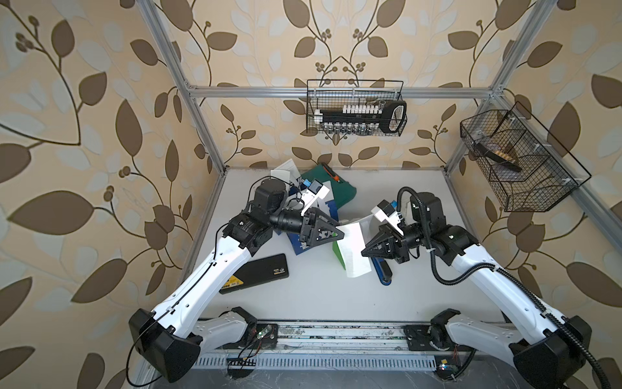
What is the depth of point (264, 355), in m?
0.727
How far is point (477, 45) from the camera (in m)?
0.823
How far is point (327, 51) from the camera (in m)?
0.836
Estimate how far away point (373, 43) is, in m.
0.815
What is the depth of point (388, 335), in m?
0.763
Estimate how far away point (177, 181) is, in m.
0.896
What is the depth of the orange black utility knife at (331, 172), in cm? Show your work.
Physical span ≈ 13.0 cm
Edges: (321, 163), (341, 182)
Apparent span = √((341 − 321)² + (182 − 163)²) = 28 px
Focal length ≈ 240 px
Depth = focal length × physical span / apparent span = 240 × 13.0 / 28 = 111.4 cm
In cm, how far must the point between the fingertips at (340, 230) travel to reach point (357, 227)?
4.2
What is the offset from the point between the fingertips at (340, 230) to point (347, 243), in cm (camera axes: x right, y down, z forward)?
1.9, 3.5, 1.6
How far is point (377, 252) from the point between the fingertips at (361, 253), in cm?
4.4
